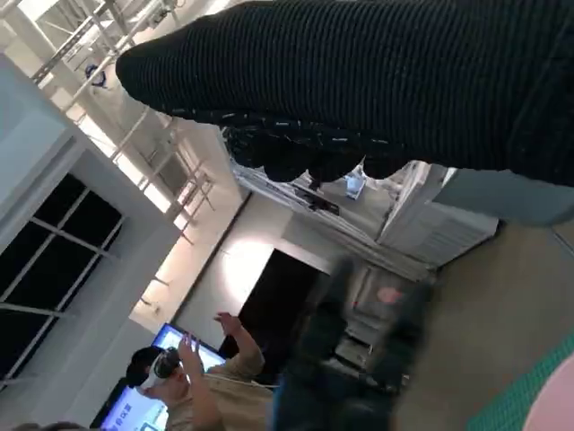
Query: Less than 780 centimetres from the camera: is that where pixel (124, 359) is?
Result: Yes.
